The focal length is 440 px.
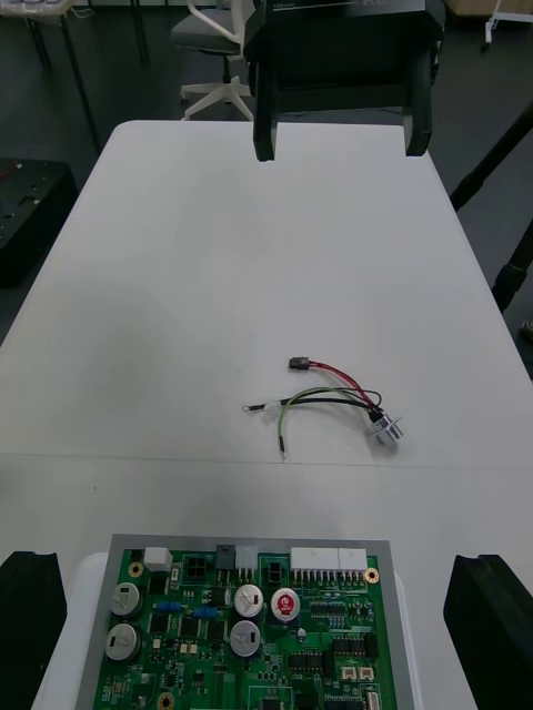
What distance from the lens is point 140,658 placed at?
0.259m

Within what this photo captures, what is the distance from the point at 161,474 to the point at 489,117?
3.115 m

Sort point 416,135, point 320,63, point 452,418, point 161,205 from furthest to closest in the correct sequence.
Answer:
point 161,205 > point 452,418 > point 320,63 > point 416,135

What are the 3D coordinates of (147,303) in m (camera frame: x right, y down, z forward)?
(-0.173, -0.081, 0.669)

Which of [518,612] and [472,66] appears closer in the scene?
[518,612]

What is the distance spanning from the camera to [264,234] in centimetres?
77.9

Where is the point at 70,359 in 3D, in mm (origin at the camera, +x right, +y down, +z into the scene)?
(-261, 5, 599)

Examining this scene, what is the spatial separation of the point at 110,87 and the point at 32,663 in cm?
346.6

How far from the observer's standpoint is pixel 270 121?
28.0cm

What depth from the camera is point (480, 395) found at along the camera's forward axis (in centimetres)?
56.4

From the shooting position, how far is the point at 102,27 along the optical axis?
3565 millimetres

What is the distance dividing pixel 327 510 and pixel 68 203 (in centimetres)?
197.8

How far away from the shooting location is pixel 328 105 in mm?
299

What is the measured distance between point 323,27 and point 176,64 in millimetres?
3466

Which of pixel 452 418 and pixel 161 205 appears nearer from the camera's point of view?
pixel 452 418

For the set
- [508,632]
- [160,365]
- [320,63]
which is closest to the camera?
[508,632]

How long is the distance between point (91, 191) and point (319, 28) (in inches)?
28.77

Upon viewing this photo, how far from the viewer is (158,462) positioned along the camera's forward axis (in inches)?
19.84

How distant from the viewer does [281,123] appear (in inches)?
42.03

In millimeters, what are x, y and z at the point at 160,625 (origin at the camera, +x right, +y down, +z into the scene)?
(-62, 167, 269)

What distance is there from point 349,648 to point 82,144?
272.3cm

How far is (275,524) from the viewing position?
0.459 meters

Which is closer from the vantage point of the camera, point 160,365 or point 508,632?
point 508,632
